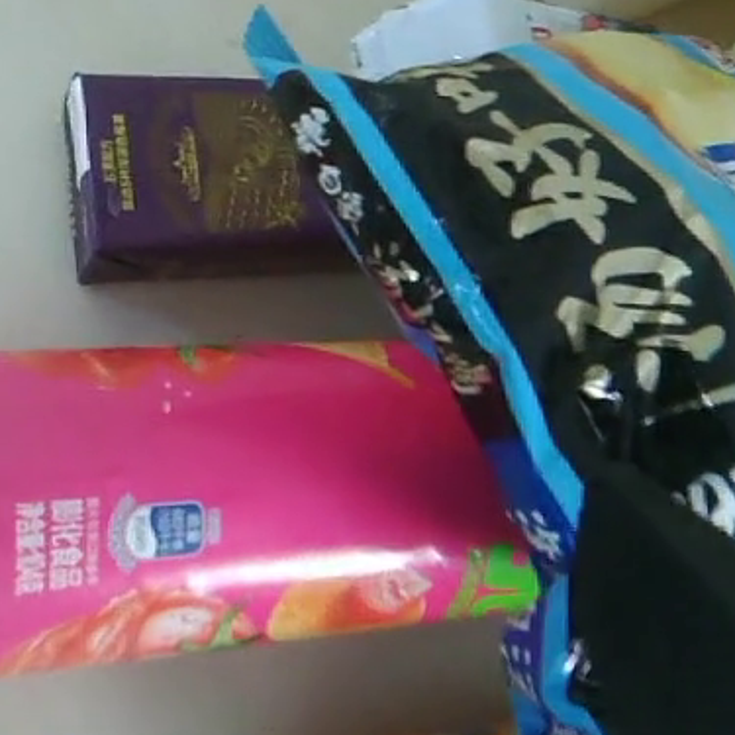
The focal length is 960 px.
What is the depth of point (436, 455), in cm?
21.1
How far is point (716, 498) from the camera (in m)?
0.154
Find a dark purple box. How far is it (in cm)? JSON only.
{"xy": [187, 189], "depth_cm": 24.7}
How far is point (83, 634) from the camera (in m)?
0.183
